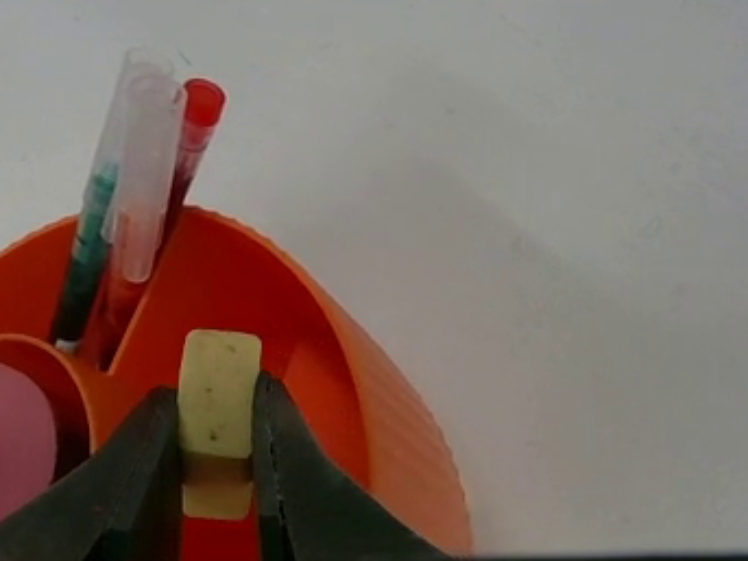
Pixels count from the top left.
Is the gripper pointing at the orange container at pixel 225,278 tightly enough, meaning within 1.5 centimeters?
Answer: nope
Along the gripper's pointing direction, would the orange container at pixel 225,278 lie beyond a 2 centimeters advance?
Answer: yep
